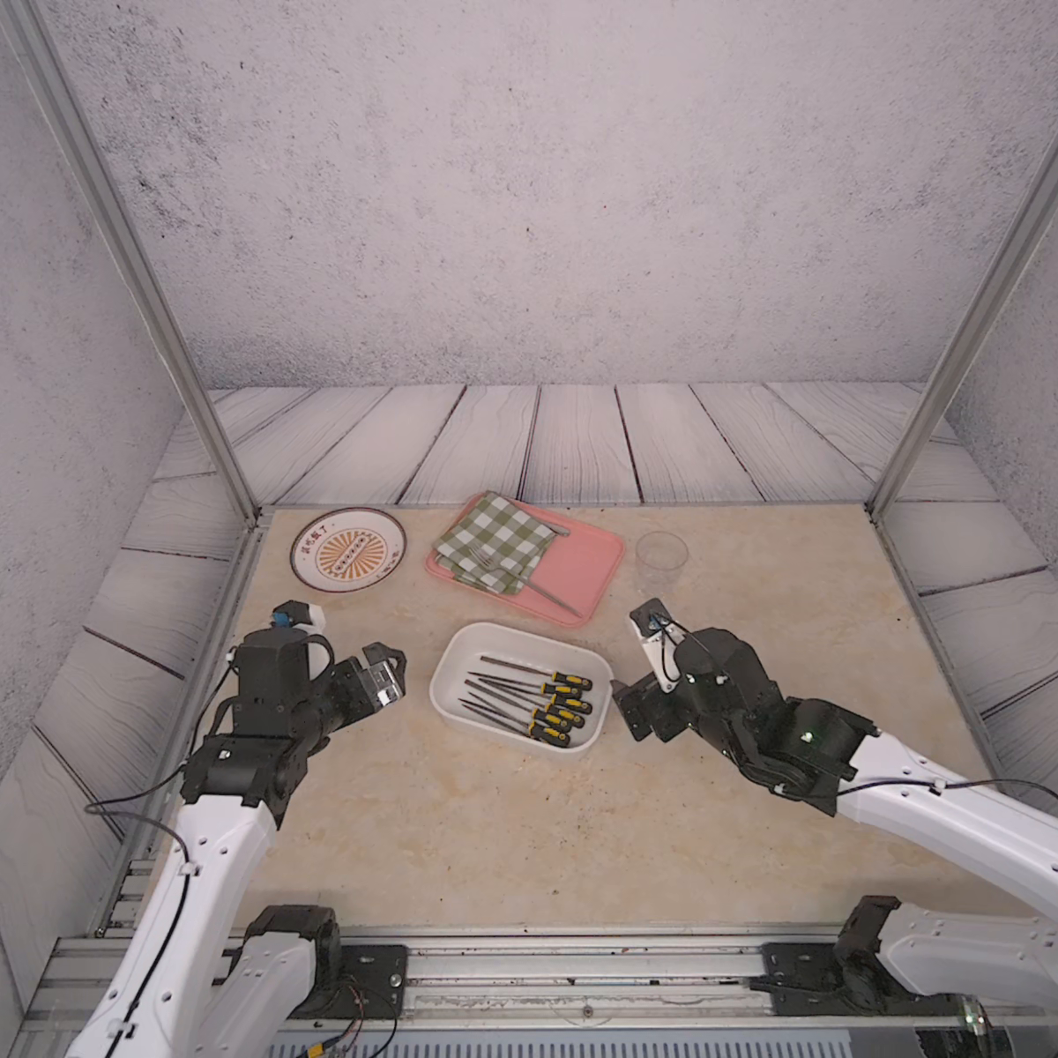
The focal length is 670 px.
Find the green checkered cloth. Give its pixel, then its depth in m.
(495, 544), 1.157 m
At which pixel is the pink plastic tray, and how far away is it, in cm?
(573, 575), 113.6 cm
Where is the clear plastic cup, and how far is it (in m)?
(658, 555), 1.118 m
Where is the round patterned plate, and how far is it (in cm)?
(339, 549), 117.4 cm
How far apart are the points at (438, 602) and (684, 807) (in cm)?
48.7
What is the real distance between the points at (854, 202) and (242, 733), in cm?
96.4
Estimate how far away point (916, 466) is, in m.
1.170
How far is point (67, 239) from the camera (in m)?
0.794
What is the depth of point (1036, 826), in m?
0.458
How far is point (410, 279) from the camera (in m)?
0.950
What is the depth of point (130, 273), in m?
0.901
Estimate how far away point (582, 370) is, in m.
1.060
